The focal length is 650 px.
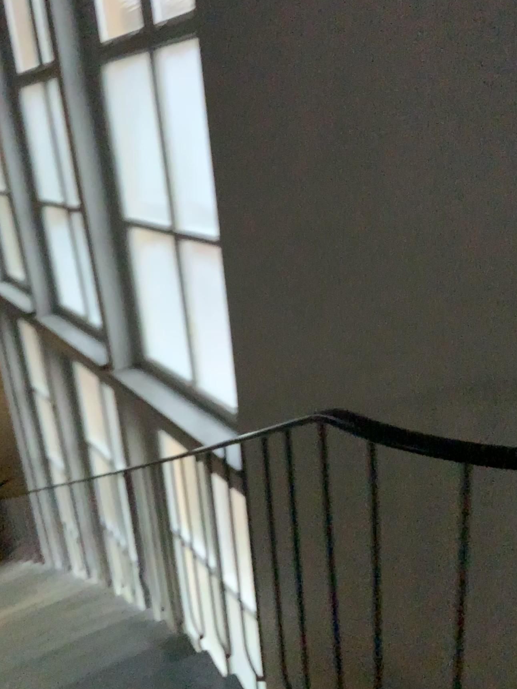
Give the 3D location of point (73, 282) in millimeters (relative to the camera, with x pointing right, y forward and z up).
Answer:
(-1176, 4097, 396)

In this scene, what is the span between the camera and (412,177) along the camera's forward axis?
1.48 meters

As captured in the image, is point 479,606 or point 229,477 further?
point 229,477

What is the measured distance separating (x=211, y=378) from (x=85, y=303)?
123 cm

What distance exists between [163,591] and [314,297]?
1.77m

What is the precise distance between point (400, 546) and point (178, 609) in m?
1.37

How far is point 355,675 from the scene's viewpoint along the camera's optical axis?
2.29m

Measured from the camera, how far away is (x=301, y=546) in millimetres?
2249

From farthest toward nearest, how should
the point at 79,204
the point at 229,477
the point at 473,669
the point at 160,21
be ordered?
the point at 79,204 → the point at 160,21 → the point at 229,477 → the point at 473,669

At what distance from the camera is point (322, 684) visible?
7.84 ft

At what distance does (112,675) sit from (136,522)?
1.03 meters

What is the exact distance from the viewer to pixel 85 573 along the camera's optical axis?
4922 mm

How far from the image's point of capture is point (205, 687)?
7.15 feet

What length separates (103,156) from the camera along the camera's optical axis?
141 inches

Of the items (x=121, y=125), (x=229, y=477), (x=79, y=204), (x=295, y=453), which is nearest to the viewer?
(x=295, y=453)

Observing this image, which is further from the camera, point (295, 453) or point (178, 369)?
point (178, 369)

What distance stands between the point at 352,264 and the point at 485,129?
54cm

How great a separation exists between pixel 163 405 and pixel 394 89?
239 centimetres

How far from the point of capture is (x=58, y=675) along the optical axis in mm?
2886

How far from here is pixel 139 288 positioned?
12.5 ft

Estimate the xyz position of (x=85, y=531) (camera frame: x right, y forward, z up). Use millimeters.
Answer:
(-1302, 4885, -1407)

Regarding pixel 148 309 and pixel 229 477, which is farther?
pixel 148 309

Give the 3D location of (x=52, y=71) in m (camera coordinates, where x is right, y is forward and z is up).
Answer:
(-1.22, 3.81, 1.62)
